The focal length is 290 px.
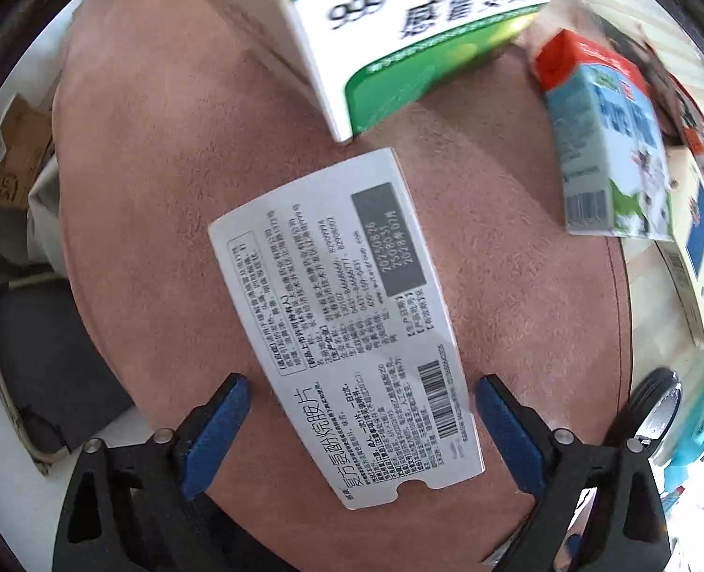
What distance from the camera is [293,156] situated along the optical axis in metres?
0.098

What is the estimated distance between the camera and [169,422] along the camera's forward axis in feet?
0.404

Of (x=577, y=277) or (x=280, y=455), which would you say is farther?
(x=280, y=455)

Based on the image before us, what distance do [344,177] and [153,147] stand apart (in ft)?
0.323

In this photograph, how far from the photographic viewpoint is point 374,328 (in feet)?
0.326

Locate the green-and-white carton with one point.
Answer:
(407, 45)

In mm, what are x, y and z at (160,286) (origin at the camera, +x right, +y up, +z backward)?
(-88, 0, -111)

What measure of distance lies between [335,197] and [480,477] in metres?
0.145

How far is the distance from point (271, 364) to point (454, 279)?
74 mm

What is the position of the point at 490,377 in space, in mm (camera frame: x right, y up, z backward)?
(52, -34, -96)

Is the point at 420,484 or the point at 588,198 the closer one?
the point at 588,198

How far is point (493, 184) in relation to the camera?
0.093 metres

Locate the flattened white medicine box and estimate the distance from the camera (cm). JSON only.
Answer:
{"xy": [341, 322], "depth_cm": 10.1}

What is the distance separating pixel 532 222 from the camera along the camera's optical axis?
93mm

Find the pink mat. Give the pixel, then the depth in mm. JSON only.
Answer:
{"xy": [163, 219], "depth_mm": 106}

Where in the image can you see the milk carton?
(604, 144)

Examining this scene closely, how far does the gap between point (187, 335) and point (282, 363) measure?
0.161 ft

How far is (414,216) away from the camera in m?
0.094

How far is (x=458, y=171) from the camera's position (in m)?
0.094

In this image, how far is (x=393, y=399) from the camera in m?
0.102
